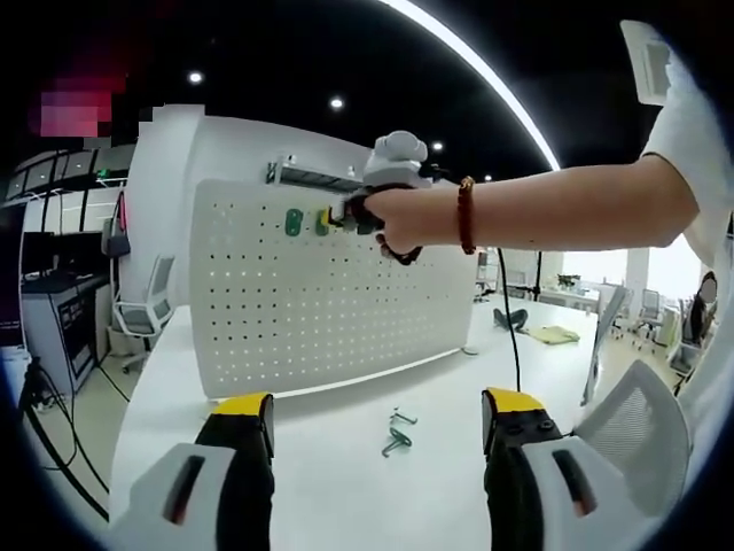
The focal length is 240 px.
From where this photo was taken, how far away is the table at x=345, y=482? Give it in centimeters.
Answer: Relative to the camera, the table at x=345, y=482 sits at a depth of 22.2 centimeters.
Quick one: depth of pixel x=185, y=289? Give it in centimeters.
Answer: Pixel x=185, y=289 is at a depth of 200.2 centimeters.
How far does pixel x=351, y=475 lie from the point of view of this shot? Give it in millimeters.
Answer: The camera is separated from pixel x=351, y=475 by 235 millimeters.
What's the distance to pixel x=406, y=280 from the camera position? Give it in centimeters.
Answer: The camera is separated from pixel x=406, y=280 by 53.0 centimeters.
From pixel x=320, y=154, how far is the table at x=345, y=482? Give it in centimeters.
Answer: The estimated distance from the table at x=345, y=482 to pixel x=320, y=154 is 323.1 centimeters.
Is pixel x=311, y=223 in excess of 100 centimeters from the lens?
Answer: No
